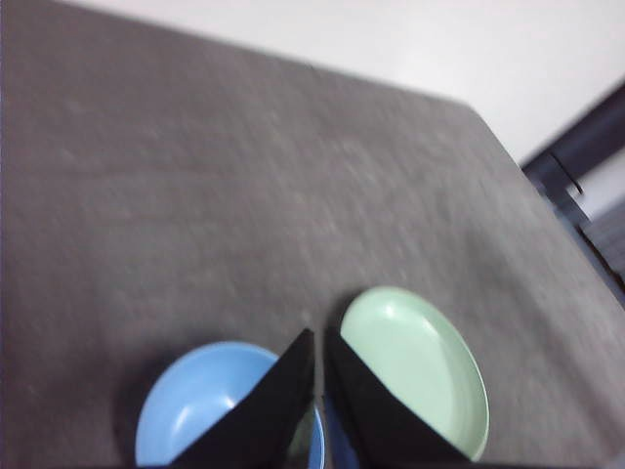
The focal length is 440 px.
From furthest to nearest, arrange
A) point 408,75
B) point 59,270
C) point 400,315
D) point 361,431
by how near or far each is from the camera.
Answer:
point 408,75
point 400,315
point 59,270
point 361,431

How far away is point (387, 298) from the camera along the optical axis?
524 millimetres

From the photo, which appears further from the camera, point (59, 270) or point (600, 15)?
point (600, 15)

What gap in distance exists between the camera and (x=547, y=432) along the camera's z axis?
0.569 m

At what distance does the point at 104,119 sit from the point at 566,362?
28.47 inches

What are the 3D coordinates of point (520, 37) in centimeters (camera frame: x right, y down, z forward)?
(45.1, -44.3, 99.9)

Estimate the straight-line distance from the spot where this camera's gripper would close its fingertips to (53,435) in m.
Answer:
0.271

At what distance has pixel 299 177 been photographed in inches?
23.57

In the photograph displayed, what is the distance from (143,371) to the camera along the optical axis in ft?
1.158

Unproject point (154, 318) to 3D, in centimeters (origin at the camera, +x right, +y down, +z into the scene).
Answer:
(-14.2, 7.1, 38.2)

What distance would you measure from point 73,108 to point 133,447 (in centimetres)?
34.0

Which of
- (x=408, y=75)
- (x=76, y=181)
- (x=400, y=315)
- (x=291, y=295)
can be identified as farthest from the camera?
(x=408, y=75)

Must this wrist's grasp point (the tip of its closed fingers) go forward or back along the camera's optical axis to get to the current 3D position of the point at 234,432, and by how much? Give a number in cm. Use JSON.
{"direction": "back", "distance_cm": 4.9}

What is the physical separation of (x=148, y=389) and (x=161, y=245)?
13.6 cm

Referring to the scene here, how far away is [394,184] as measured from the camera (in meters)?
0.722

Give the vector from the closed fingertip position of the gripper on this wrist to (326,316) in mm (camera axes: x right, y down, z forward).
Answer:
(6, 59, 360)

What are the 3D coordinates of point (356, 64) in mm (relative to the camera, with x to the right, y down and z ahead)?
(72, -332, 868)

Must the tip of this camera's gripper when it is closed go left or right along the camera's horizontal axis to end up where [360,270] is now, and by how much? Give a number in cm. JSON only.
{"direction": "right", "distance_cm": 5.1}

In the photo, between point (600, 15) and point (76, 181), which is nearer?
point (76, 181)

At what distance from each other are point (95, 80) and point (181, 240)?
0.222 meters

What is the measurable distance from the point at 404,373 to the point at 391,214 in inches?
10.04

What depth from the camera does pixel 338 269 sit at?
0.537 metres

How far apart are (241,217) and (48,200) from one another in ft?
0.611

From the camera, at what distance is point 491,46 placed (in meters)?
0.982

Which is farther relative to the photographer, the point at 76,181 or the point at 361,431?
the point at 76,181

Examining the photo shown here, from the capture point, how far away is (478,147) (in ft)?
3.338

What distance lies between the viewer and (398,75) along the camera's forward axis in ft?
3.089
